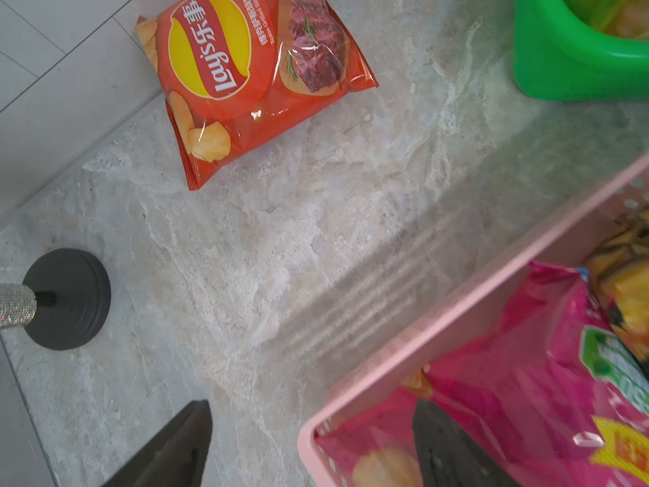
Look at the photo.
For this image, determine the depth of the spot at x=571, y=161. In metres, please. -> 0.269 metres.
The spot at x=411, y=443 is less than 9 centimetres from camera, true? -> Nope.
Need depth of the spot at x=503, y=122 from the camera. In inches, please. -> 10.9 inches.
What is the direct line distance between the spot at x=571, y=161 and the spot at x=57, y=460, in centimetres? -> 61.2 centimetres.
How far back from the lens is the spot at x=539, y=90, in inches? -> 10.3 inches.
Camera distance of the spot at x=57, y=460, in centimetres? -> 28.5 centimetres.
